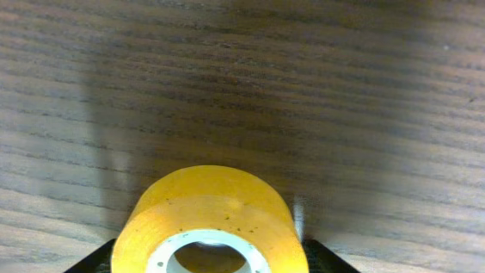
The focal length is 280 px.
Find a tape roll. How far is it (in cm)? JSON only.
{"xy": [208, 254], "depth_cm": 9.5}
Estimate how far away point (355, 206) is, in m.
0.087
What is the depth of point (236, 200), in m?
0.070
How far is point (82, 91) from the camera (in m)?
0.078
